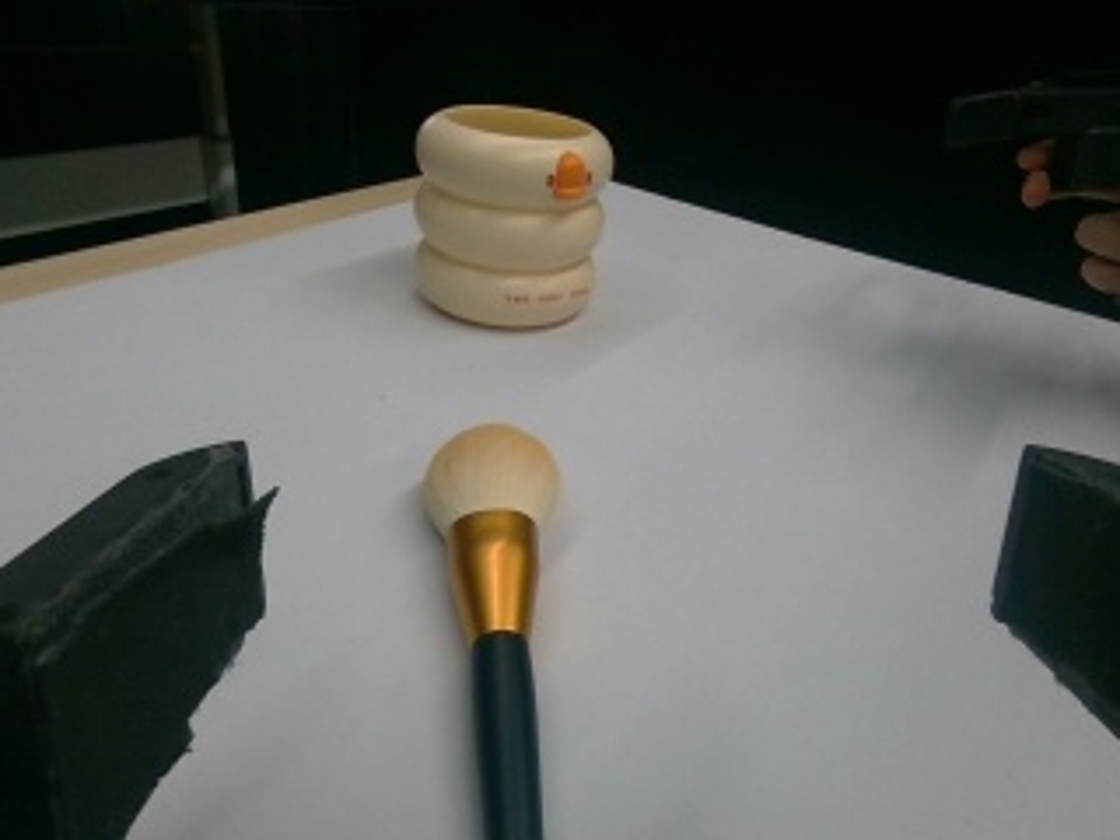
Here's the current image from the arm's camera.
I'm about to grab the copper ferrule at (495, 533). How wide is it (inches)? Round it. 1 inch
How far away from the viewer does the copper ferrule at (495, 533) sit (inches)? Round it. 9 inches
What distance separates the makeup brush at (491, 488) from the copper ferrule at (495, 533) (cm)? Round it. 2 centimetres
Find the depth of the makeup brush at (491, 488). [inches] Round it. 10 inches
